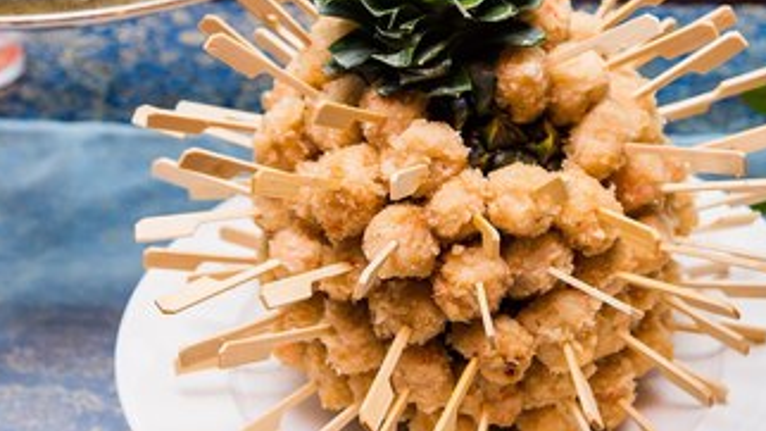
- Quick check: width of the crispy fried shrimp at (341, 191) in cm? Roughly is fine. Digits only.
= 4
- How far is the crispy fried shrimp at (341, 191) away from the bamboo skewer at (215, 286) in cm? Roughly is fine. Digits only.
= 9
